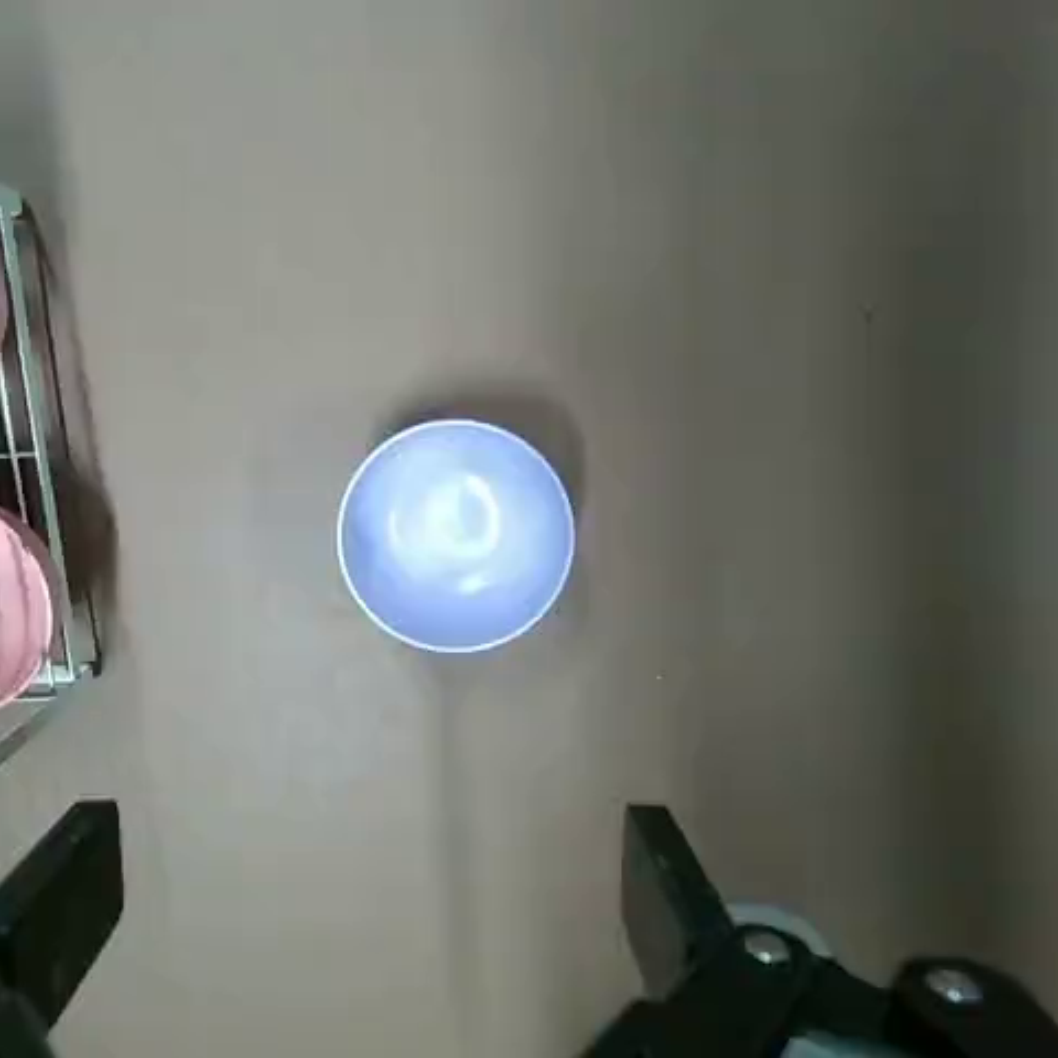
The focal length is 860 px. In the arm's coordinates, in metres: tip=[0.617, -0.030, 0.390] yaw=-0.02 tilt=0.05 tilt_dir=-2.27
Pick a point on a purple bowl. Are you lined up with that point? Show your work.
Purple bowl: at (457, 536)
Going straight down, the gripper lands at: (439, 522)
Gap right in the picture ≈ 0.011 m
Gap up in the picture ≈ -0.009 m
Picture right, in the arm's axes = (cos(yaw), sin(yaw)) = (cos(-0.02), sin(-0.02)) = (1.000, -0.020)
Picture up, in the arm's axes = (-sin(yaw), cos(yaw)) = (0.020, 1.000)
Move = gap right × picture right + gap up × picture up = 0.011 × (1.000, -0.020) + (-0.009) × (0.020, 1.000) = (0.011, -0.009) m
Goal = tip + move = (0.617, -0.030) + (0.011, -0.009) = (0.628, -0.039) m
Distance to move = √(0.011² + (-0.009)²) = 0.014 m
Lined up (within 0.02 m)? 0.014 < 0.02, so yes
